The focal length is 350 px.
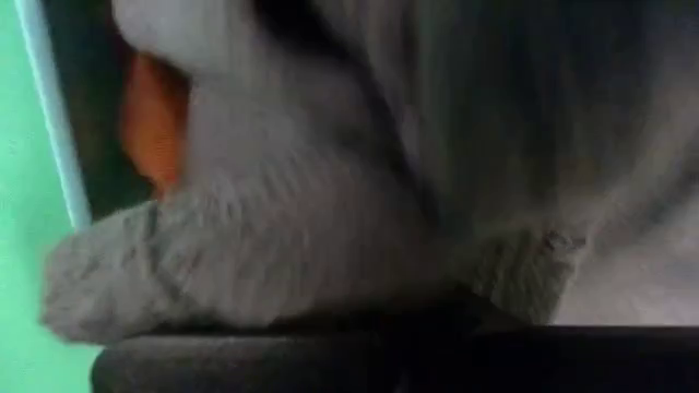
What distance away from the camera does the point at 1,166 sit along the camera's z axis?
0.366 feet

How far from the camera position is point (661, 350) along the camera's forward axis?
0.036 metres

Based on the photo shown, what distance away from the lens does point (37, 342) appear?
12.9 cm

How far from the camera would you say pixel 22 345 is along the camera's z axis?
0.416 feet

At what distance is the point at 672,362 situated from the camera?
0.116 ft

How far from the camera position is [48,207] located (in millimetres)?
121

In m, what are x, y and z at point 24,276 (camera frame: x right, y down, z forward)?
(-0.114, 0.027, 0.122)

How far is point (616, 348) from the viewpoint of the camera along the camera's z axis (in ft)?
0.119

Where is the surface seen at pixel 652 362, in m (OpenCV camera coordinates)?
(0.030, 0.017, 0.035)

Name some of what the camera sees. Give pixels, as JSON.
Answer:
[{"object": "rust orange towel", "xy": [150, 120]}]

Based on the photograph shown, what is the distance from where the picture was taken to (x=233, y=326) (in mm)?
62
